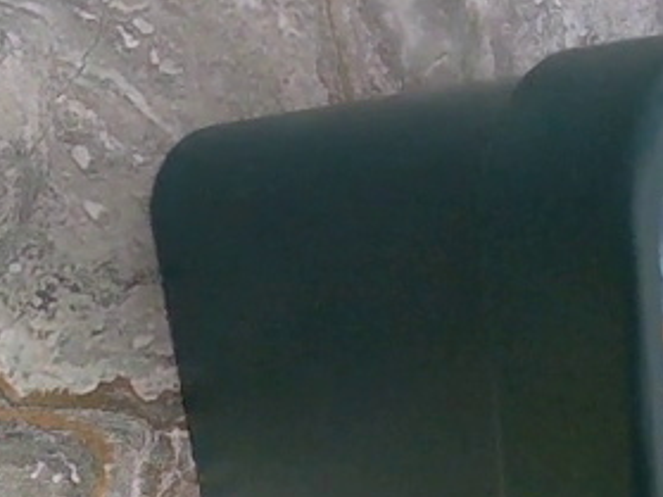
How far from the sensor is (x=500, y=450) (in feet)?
0.276

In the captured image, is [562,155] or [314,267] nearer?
[562,155]

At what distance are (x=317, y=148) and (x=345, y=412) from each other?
0.095ft

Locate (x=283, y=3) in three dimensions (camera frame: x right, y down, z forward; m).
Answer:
(-0.007, -0.036, 0.143)

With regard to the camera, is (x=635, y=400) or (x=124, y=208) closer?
(x=635, y=400)

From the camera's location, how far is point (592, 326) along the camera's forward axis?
0.074 meters

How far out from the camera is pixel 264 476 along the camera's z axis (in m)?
0.117

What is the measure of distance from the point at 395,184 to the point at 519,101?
0.049ft

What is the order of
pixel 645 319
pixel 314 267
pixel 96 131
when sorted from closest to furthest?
pixel 645 319 < pixel 314 267 < pixel 96 131

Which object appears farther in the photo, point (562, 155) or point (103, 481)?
point (103, 481)

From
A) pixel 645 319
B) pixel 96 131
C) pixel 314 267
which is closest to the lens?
pixel 645 319

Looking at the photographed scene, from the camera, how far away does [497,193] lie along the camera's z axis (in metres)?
0.080

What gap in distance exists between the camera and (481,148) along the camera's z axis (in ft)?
0.268

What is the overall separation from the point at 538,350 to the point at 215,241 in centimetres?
5.0

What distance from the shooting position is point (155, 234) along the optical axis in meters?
0.127

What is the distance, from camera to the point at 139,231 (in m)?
0.127

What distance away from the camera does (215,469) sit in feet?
0.417

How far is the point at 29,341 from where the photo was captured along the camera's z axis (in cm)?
11.7

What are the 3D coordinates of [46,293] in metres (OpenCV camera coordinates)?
(-0.036, 0.006, 0.118)

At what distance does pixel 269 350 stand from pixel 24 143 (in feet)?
0.131

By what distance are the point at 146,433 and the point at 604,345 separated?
0.074 m

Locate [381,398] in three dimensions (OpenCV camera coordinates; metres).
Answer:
(0.005, 0.016, 0.097)

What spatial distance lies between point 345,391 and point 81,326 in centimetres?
4.0
